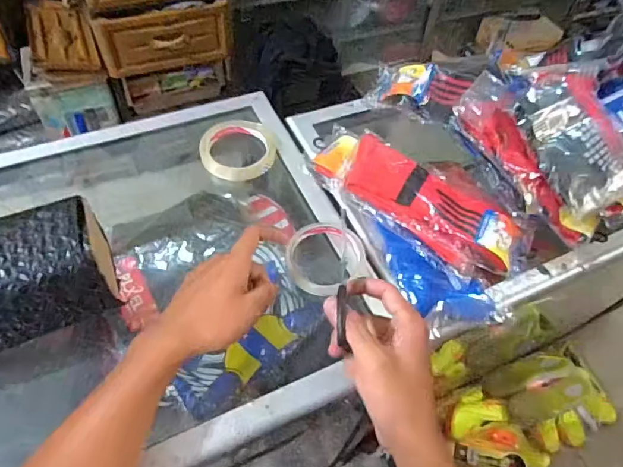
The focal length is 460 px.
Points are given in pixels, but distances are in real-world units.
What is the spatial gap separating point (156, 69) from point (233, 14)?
0.351 meters

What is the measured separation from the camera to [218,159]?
0.609 meters

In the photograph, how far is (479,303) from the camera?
20.08 inches

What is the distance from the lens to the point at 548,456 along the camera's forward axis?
4.051ft

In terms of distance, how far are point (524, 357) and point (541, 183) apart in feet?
3.058

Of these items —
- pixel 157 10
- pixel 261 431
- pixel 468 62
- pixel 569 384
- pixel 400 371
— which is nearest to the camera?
pixel 400 371

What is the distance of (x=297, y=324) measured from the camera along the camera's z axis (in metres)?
0.536

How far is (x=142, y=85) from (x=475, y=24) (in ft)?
5.377

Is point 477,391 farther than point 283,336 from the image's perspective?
Yes

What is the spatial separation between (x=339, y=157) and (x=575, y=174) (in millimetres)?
283

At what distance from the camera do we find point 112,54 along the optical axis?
1.486 m

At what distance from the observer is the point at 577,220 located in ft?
1.813

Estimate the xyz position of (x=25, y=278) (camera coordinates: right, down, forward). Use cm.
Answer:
(-24.2, 3.8, 38.9)

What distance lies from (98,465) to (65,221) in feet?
0.676

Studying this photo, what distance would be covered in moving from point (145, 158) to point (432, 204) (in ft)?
5.627

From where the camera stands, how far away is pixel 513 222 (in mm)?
568

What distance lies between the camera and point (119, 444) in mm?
352

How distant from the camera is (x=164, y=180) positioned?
206.1 cm

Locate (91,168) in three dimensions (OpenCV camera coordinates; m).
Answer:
(-0.966, -0.286, 2.020)

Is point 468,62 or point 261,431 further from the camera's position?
point 468,62

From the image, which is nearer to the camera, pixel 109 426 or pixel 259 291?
pixel 109 426

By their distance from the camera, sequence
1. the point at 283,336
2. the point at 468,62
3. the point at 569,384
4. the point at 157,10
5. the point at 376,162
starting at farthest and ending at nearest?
the point at 157,10
the point at 569,384
the point at 468,62
the point at 376,162
the point at 283,336

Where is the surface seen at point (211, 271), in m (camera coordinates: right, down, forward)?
(-0.094, 0.036, 0.432)
